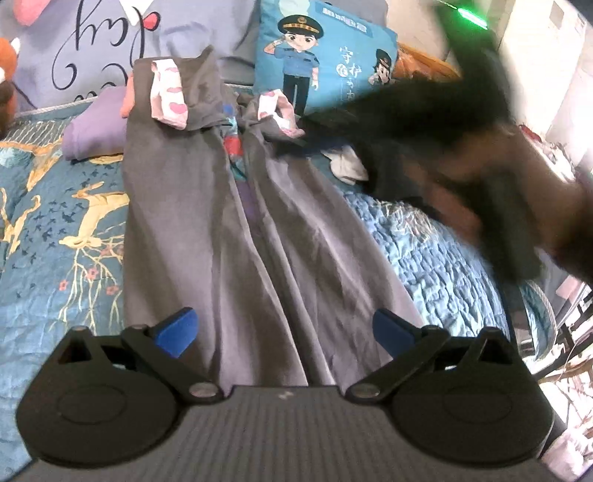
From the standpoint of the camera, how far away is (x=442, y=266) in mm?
348

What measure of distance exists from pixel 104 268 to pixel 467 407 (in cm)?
26.0

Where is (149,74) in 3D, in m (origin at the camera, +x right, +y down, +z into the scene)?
(-0.188, -0.237, 0.304)

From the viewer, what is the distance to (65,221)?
0.237 m

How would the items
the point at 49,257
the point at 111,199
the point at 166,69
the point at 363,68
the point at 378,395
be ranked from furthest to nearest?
the point at 363,68, the point at 166,69, the point at 111,199, the point at 49,257, the point at 378,395

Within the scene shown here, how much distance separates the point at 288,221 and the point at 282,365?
140mm

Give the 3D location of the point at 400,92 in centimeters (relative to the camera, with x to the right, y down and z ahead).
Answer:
(6.3, -8.5, 13.1)

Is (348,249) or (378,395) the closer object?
(378,395)

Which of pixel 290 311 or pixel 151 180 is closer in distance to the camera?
pixel 290 311

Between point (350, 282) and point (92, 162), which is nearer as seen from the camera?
point (350, 282)

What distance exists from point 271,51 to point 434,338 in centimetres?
63.2

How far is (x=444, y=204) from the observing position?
0.538 feet

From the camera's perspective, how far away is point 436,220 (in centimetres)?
43.4

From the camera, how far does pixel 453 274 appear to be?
346 mm

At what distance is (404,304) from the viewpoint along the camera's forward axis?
10.06 inches

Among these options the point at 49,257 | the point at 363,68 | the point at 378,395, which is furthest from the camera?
the point at 363,68

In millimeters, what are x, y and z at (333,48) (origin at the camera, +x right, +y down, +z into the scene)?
(109, -456, 530)

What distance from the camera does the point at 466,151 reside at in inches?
5.30

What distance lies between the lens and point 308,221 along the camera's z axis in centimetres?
28.2

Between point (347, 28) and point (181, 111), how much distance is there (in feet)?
1.735

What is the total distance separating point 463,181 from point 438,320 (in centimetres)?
19.1

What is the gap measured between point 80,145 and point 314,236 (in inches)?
12.89

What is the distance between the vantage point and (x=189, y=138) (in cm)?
30.6
